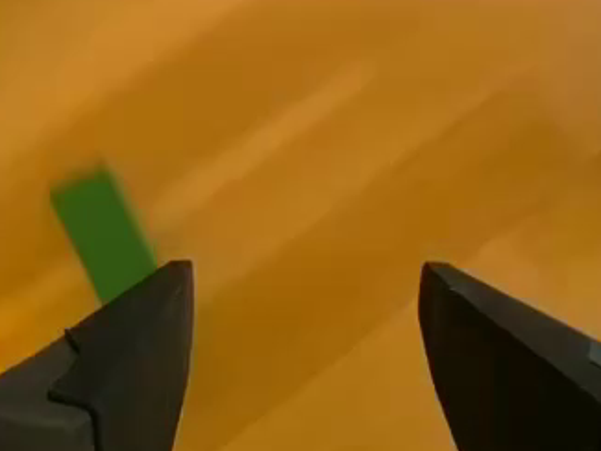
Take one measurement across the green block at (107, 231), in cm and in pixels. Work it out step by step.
Real size: about 2.6 cm
Opposite edges: (74, 249), (133, 219)
Apparent size = sqrt((133 - 74)^2 + (249 - 219)^2) = 66 px
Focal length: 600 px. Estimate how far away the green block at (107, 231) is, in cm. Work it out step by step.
Distance from the camera = focal length * real size / apparent size = 600 * 2.6 / 66 = 23.6 cm
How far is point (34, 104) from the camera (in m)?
0.248
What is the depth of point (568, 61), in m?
0.271
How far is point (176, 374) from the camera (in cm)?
9.3
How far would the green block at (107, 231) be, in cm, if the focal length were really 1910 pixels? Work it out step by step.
Distance from the camera = focal length * real size / apparent size = 1910 * 2.6 / 66 = 75.2 cm
